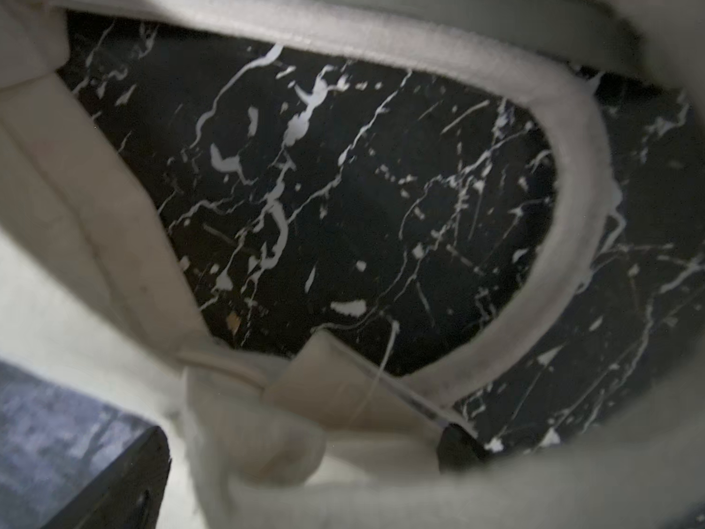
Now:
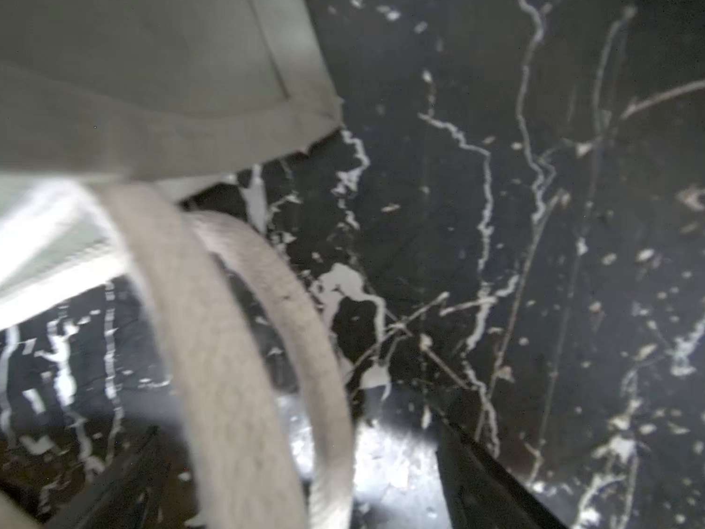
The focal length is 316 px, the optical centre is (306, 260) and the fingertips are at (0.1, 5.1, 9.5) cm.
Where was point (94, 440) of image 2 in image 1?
[291, 190]
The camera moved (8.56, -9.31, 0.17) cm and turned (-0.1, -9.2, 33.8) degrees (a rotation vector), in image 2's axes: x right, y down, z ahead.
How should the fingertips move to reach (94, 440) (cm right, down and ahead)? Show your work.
In image 1: (291, 190)
Lens distortion: small
Corrected for the turn = (291, 190) rotated by (0.1, 9.2, -33.8) degrees = (302, 195)
Shift in y = 195 − 440 = -245 px
Pixels from centre = 195 − 260 = -65 px
Depth = (focal length × move down − pixels from centre × move ahead) ÷ shift = (316 × (-9.31) − (-65) × 0.17) ÷ (-245) = (-2941.96 − (-11.05)) ÷ (-245) = -2930.91 ÷ (-245) = 12.0 cm
Right of the camera ≈ -8.0 cm
Down from the camera ≈ 6.4 cm
Offset = (right, down, depth) − fingertips = (-8.0, 6.4, 12.0) − (0.1, 5.1, 9.5) = (-8.1, 1.3, 2.5) cm
Would the fingertips close on that exact spot? no
